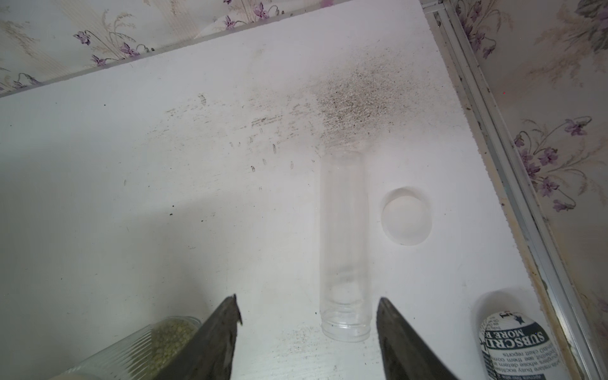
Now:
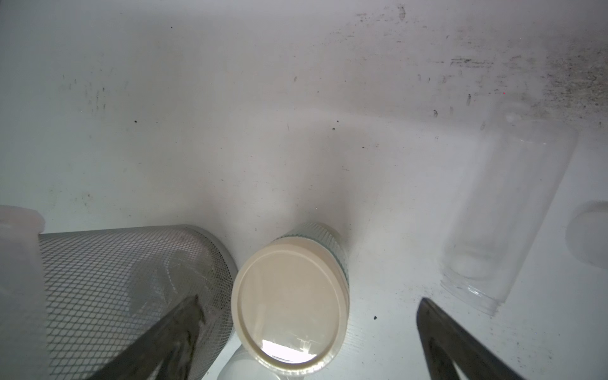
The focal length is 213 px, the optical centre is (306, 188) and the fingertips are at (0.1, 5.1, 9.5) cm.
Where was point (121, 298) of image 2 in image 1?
out of view
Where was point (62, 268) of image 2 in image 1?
out of view
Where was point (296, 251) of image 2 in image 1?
out of view
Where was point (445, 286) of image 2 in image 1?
[321, 322]
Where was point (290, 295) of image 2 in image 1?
out of view
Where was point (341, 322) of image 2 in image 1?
out of view
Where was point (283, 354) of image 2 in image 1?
out of view
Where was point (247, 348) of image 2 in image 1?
out of view
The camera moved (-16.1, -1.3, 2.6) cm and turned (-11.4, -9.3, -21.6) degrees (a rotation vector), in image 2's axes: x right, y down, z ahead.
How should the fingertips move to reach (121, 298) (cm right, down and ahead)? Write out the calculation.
Same point in image 1: out of view, so can't triangulate
Estimated depth: about 16.1 cm
Right of the camera: about -14.0 cm
Down from the camera: about 7.7 cm
Offset = (right, down, depth) - fingertips = (-14.0, 7.7, 16.1) - (0.1, 5.1, 9.5) = (-14.1, 2.6, 6.6) cm
Would the fingertips close on that exact spot? no
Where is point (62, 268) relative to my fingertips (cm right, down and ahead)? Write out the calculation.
Same point in image 1: out of view, so can't triangulate
Estimated depth: about 14.5 cm
Right of the camera: about -16.6 cm
Down from the camera: about 5.1 cm
Offset = (right, down, depth) - fingertips = (-16.6, 5.1, 14.5) - (0.1, 5.1, 9.5) = (-16.7, 0.0, 5.0) cm
Would the fingertips close on that exact spot? no
